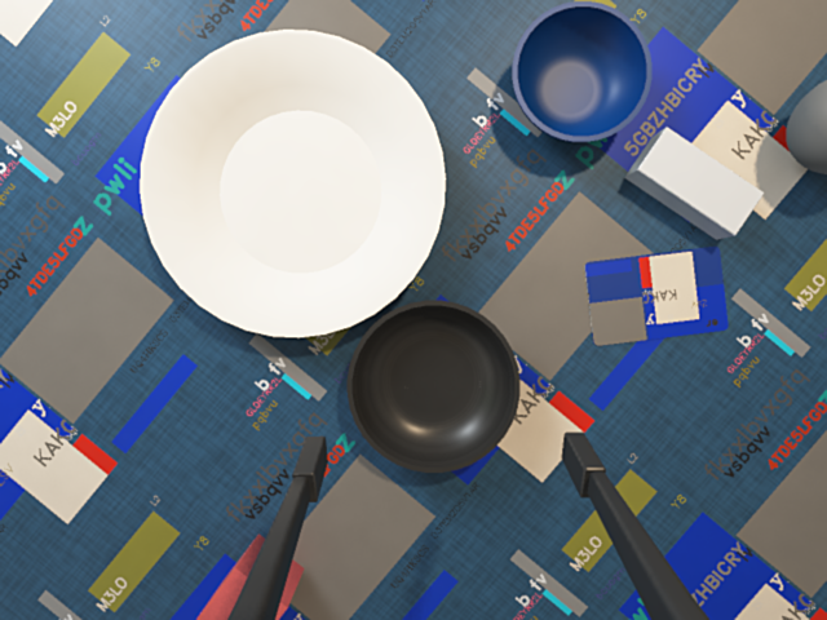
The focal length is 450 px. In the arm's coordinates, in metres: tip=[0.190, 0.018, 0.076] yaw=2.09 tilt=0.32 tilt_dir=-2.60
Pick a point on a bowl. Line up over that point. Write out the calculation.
Bowl: at (433, 386)
Spot straight below the gripper: (433, 384)
Gap right in the image ≈ 0.000 m
Gap up in the image ≈ -0.001 m
Image right, in the arm's axes = (cos(yaw), sin(yaw)) = (cos(2.09), sin(2.09)) = (-0.496, 0.868)
Image up, in the arm's axes = (-sin(yaw), cos(yaw)) = (-0.868, -0.496)
Move = gap right * image right + gap up * image up = 0.000 * (-0.496, 0.868) + (-0.001) * (-0.868, -0.496) = (0.001, 0.000) m
New position = tip + move = (0.190, 0.018) + (0.001, 0.000) = (0.191, 0.018) m
Length of the move = sqrt(0.001^2 + 0.000^2) = 0.001 m
Lined up to begin with (within 0.02 m)? 0.001 < 0.02, so yes
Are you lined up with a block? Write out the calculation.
Block: at (694, 185)
Spot straight below the gripper: (433, 384)
Gap right in the image ≈ 0.158 m
Gap up in the image ≈ 0.119 m
Image right, in the arm's axes = (cos(yaw), sin(yaw)) = (cos(2.09), sin(2.09)) = (-0.496, 0.868)
Image up, in the arm's axes = (-sin(yaw), cos(yaw)) = (-0.868, -0.496)
Move = gap right * image right + gap up * image up = 0.158 * (-0.496, 0.868) + 0.119 * (-0.868, -0.496) = (-0.182, 0.078) m
New position = tip + move = (0.190, 0.018) + (-0.182, 0.078) = (0.008, 0.096) m
Length of the move = sqrt((-0.182)^2 + 0.078^2) = 0.198 m
Lined up (within 0.02 m)? 0.198 >= 0.02, so no
